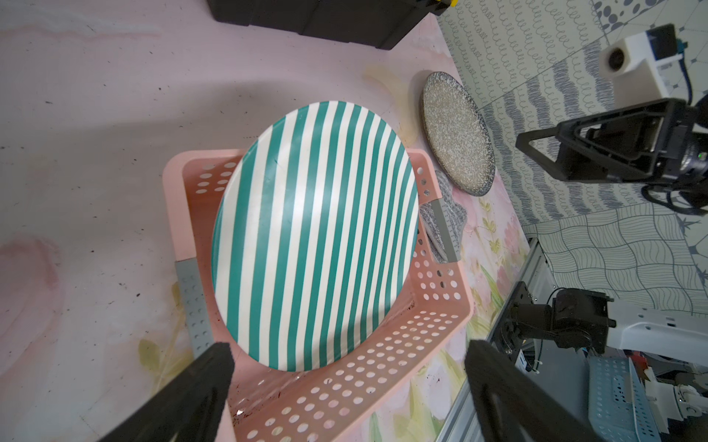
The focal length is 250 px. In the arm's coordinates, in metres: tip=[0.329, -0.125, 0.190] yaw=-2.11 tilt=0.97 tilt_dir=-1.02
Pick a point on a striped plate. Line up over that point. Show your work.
Striped plate: pixel (313, 246)
Going straight down, the gripper lands at: (257, 333)
Gap right in the picture: about 0.037 m
Gap up in the picture: about 0.068 m
Picture right, in the arm's axes = (cos(yaw), sin(yaw)) = (cos(-2.11), sin(-2.11)) = (-0.513, -0.858)
Picture up, in the arm's axes = (-sin(yaw), cos(yaw)) = (0.858, -0.513)
Move = gap right * picture right + gap up * picture up = 0.037 * (-0.513, -0.858) + 0.068 * (0.858, -0.513) = (0.039, -0.067) m
Target = tip + move = (0.329, -0.125) + (0.039, -0.067) = (0.368, -0.192) m
Length of the move = sqrt(0.039^2 + (-0.067)^2) = 0.078 m
Already lined up (within 0.02 m)? 0.078 >= 0.02, so no
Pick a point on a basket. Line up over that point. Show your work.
Basket: pixel (306, 406)
Going straight down, the gripper lands at: (257, 333)
Gap right in the picture: about 0.047 m
Gap up in the picture: about -0.056 m
Picture right, in the arm's axes = (cos(yaw), sin(yaw)) = (cos(-2.11), sin(-2.11)) = (-0.513, -0.858)
Picture up, in the arm's axes = (-sin(yaw), cos(yaw)) = (0.858, -0.513)
Move = gap right * picture right + gap up * picture up = 0.047 * (-0.513, -0.858) + (-0.056) * (0.858, -0.513) = (-0.072, -0.012) m
Target = tip + move = (0.329, -0.125) + (-0.072, -0.012) = (0.257, -0.137) m
Length of the move = sqrt((-0.072)^2 + (-0.012)^2) = 0.073 m
Already lined up (within 0.02 m)? 0.073 >= 0.02, so no
